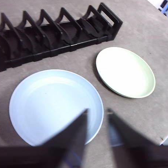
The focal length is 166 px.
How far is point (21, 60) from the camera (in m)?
0.41
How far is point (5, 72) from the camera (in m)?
0.39
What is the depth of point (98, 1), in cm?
76.5
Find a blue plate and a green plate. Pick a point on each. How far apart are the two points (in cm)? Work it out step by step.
Blue plate: pixel (50, 102), depth ≈ 38.7 cm
Green plate: pixel (126, 71), depth ≈ 54.4 cm
Offset in the image plane ≈ 21.9 cm
Depth offset = 54.4 - 38.7 = 15.7 cm
Straight-line distance = √(offset in the image plane² + depth offset²) = √(21.9² + 15.7²) = 26.9 cm
